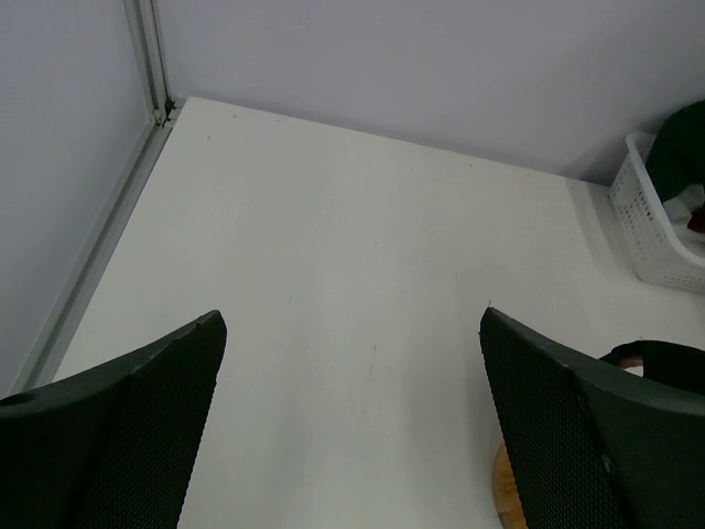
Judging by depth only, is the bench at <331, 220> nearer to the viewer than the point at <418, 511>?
No.
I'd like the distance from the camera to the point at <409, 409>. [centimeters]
It's roughly 46 centimeters from the lens.
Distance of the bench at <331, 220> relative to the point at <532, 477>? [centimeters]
About 49 centimeters.
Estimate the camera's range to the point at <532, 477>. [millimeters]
It's 106 millimeters away.
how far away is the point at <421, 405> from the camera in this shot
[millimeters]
It's 461 millimeters away.
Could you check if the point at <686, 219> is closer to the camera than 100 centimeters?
Yes.
